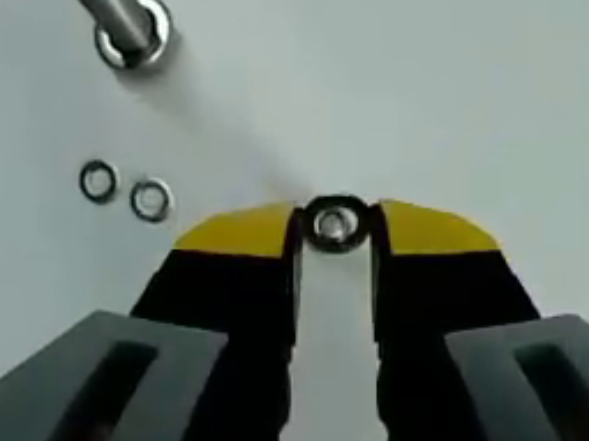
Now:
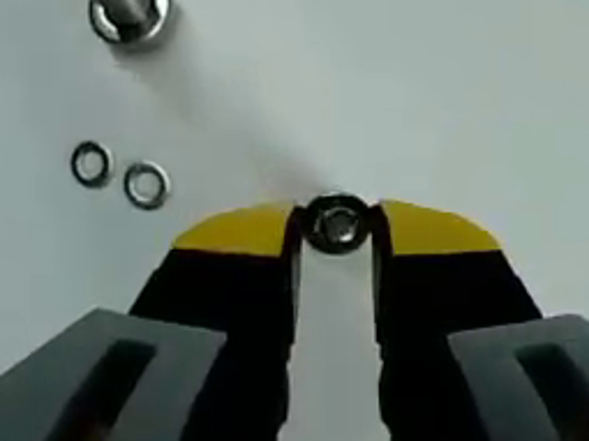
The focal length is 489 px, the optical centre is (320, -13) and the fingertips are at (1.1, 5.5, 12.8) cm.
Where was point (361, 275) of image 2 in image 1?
[360, 275]
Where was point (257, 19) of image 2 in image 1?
[252, 43]
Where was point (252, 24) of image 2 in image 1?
[248, 48]
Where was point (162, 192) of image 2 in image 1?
[166, 205]
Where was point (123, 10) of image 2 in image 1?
[126, 37]
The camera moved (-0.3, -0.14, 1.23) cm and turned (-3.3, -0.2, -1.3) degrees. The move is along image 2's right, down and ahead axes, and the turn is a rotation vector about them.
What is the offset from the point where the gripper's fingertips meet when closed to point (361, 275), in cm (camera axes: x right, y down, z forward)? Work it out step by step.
In image 1: (360, 275)
Lens distortion: too large to triangulate
Estimated depth ≈ 15.6 cm
Right of the camera ≈ 1.5 cm
Down from the camera ≈ 10.5 cm
Offset = (right, down, depth) - fingertips = (1.5, 10.5, 15.6) - (1.1, 5.5, 12.8) = (0.4, 5.0, 2.8) cm
Between the fingers? no
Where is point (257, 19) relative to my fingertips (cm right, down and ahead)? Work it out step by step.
In image 1: (252, 43)
Lens distortion: small
With the camera's turn undone = (252, 43) rotated by (3.3, 0.2, 1.3) degrees = (253, 13)
Shift in y = 13 - 19 = -6 px, too small to triangulate
Estimated depth ≈ 20.1 cm
Right of the camera = (x - centre x) · depth / focal length = (257 - 320) · 20.1 / 489 = -2.6 cm
Down from the camera = (y - centre y) · depth / focal length = (19 - (-13)) · 20.1 / 489 = 1.3 cm
Offset = (right, down, depth) - fingertips = (-2.6, 1.3, 20.1) - (1.1, 5.5, 12.8) = (-3.7, -4.2, 7.3) cm
Between the fingers? no
